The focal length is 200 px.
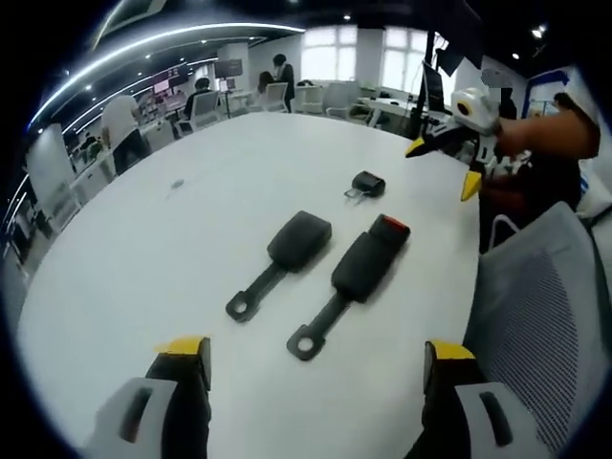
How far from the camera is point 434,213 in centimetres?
31.8

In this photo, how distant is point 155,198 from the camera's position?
332 millimetres

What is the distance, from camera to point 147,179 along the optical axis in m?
0.409

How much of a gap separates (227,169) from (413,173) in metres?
0.433

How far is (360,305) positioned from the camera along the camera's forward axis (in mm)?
202

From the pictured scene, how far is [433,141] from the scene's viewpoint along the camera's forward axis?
280 mm

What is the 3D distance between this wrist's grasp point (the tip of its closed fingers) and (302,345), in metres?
0.065

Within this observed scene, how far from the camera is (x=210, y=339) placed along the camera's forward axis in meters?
0.165

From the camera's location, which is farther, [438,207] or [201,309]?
[438,207]

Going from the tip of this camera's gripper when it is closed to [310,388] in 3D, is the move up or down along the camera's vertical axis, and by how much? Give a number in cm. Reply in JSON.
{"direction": "down", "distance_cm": 6.5}

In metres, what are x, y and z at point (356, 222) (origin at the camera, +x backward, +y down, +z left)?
(-0.291, -0.032, -0.060)

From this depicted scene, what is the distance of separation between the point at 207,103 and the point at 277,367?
107.67 inches

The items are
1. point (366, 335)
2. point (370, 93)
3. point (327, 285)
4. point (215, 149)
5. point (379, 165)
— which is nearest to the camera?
point (366, 335)

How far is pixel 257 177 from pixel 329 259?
0.239 m

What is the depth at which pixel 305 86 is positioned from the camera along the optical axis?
2.454 metres

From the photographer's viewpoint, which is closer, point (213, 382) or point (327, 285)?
point (213, 382)

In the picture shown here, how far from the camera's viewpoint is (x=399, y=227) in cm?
24.4

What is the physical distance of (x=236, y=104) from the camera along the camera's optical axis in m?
2.541

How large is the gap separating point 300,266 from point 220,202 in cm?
19.7

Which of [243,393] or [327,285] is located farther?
[327,285]

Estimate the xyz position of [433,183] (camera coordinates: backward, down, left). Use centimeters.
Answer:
(-40.2, -14.4, -27.8)

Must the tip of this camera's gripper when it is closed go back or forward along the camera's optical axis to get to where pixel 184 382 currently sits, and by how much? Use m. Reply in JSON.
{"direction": "back", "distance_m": 0.060}

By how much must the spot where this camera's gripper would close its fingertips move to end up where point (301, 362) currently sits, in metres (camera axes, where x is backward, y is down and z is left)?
(-0.044, 0.047, 0.015)

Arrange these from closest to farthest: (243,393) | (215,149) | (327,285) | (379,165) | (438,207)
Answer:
(243,393) → (327,285) → (438,207) → (379,165) → (215,149)

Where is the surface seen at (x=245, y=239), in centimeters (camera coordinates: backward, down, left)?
(-25.9, -0.7, 9.2)

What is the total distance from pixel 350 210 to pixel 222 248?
195mm

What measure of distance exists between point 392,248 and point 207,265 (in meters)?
0.223
